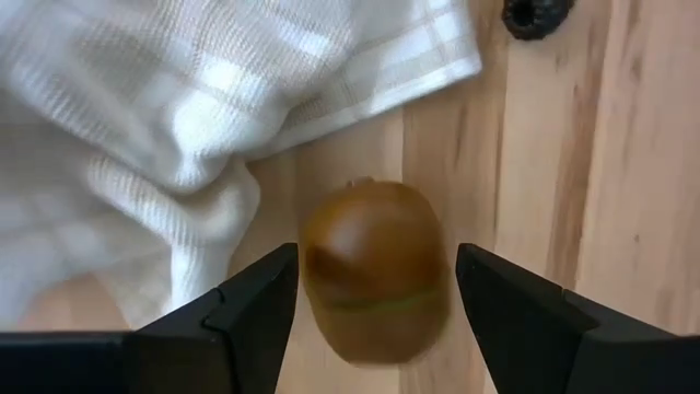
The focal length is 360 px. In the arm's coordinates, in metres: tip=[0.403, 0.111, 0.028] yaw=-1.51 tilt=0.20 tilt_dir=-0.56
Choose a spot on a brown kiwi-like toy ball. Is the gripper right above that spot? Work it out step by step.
Brown kiwi-like toy ball: at (373, 286)
Where the gripper would land: (380, 253)
Error right in the image ≈ -0.002 m
Error up in the image ≈ -0.011 m
Image right, in the arm's axes = (cos(yaw), sin(yaw)) = (cos(-1.51), sin(-1.51)) = (0.061, -0.998)
Image up, in the arm's axes = (-sin(yaw), cos(yaw)) = (0.998, 0.061)
Move = error right × image right + error up × image up = -0.002 × (0.061, -0.998) + (-0.011) × (0.998, 0.061) = (-0.011, 0.001) m
New position = tip + move = (0.403, 0.111) + (-0.011, 0.001) = (0.392, 0.112) m
Distance to move = √((-0.011)² + 0.001²) = 0.011 m
Lined up (within 0.02 m)? 0.011 < 0.02, so yes
